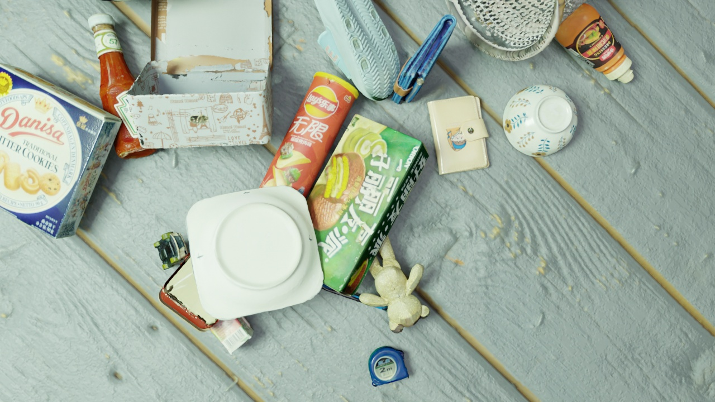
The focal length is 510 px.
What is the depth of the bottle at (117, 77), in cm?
73.3
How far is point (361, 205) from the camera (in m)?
0.705
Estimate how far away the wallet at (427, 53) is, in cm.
73.7
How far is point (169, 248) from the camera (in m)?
0.699
